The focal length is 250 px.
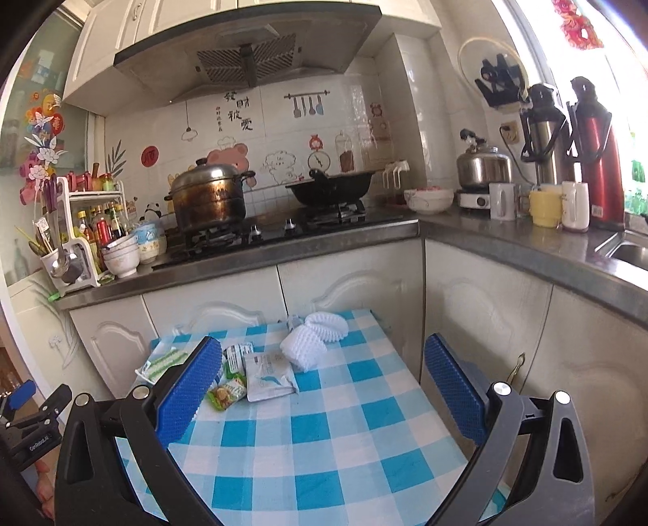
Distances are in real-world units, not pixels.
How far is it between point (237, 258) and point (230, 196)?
0.917 ft

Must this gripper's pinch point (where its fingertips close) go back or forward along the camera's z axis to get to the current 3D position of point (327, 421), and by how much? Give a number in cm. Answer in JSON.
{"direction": "forward", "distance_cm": 19.9}

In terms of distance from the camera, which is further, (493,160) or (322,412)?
(493,160)

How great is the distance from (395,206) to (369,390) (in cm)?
78.2

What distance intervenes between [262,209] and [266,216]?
42 millimetres

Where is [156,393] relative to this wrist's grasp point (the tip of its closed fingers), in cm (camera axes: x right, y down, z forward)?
(-6.2, 0.9, -6.3)

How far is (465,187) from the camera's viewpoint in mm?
692

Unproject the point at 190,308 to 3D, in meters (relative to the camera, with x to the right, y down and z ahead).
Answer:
(-0.371, 0.110, 0.603)

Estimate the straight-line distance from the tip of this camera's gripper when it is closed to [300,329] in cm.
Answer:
34.1

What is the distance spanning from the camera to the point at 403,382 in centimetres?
38.3

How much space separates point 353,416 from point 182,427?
32.6 cm

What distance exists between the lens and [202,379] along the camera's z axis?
3.58 inches

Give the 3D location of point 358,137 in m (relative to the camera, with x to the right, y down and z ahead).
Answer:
(0.152, -0.615, 1.057)

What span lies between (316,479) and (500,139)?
1.164m

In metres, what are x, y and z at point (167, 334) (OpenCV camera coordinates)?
(-0.466, 0.196, 0.609)

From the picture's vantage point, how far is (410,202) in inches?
28.99

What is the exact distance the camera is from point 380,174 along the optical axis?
111.5 cm

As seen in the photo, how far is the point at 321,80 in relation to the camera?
944 mm

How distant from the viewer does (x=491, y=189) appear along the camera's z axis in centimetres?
53.6

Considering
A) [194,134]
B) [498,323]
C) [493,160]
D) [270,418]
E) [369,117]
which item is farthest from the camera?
[369,117]

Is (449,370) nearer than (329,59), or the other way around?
(449,370)

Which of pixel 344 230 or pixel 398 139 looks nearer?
pixel 344 230

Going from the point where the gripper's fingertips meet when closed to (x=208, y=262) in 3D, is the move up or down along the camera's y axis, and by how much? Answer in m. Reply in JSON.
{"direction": "up", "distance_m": 0.049}

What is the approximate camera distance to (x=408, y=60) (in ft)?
2.434

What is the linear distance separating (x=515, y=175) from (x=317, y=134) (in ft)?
2.792

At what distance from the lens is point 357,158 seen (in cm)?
108.5

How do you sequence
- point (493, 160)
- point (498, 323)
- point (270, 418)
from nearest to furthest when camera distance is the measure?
point (270, 418) < point (498, 323) < point (493, 160)
